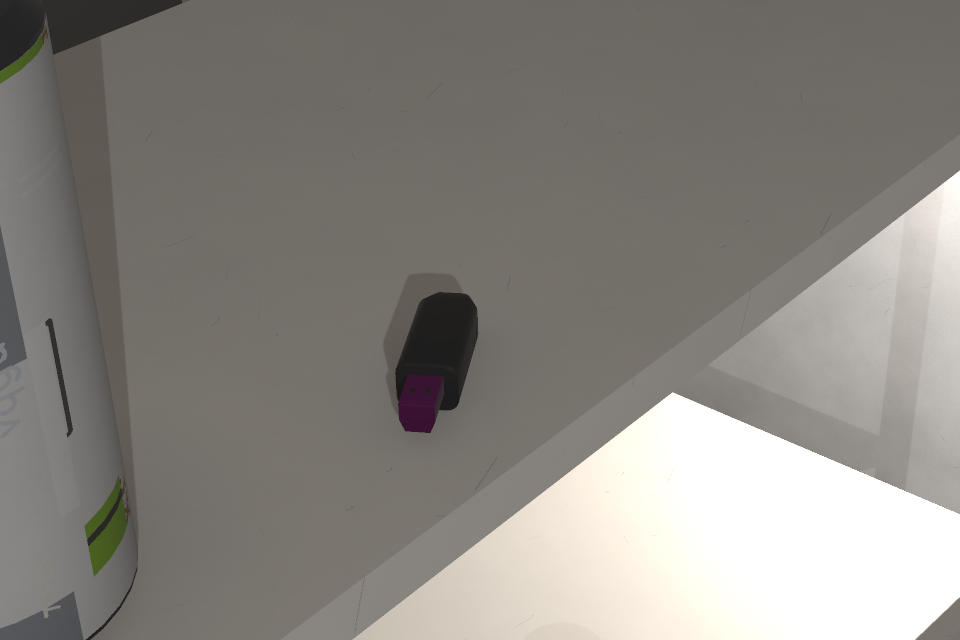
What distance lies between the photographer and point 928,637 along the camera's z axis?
65.5 cm

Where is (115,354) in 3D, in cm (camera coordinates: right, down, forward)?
(-8.7, 0.8, 41.1)

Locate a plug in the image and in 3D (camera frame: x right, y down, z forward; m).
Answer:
(435, 359), at (-0.010, 0.009, 0.383)

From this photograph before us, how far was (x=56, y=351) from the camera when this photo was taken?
29.2 cm

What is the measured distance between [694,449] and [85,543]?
479 millimetres

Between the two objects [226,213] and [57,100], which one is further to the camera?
[226,213]

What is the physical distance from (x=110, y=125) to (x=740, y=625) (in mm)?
311

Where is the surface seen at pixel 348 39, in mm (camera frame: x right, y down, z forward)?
(-44, -93, 570)

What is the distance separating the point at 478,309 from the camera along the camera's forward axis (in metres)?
0.424

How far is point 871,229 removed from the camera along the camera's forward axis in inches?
18.59

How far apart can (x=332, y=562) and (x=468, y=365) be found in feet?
0.230

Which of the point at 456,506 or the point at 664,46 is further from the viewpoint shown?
the point at 664,46

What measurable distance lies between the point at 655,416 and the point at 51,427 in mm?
511

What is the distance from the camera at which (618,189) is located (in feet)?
1.559

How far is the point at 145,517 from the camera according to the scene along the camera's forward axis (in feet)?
1.174

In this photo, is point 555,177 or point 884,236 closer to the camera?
point 555,177

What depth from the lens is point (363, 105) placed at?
526mm

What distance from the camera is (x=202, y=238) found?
0.458m
